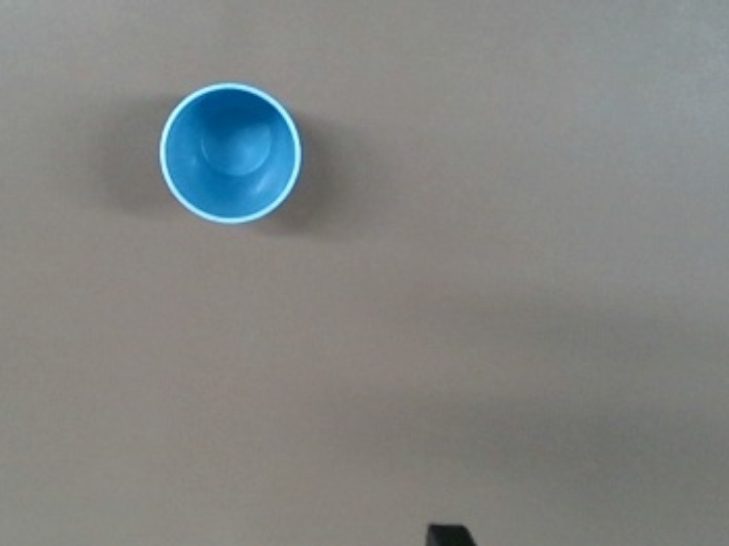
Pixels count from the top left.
### Checking: how far is the cup from my camera right now in cm? Tell me briefly.
The cup lies at roughly 54.4 cm from the camera.

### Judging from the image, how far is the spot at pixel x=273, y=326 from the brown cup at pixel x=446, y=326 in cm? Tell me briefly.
I can't find the brown cup in this picture.

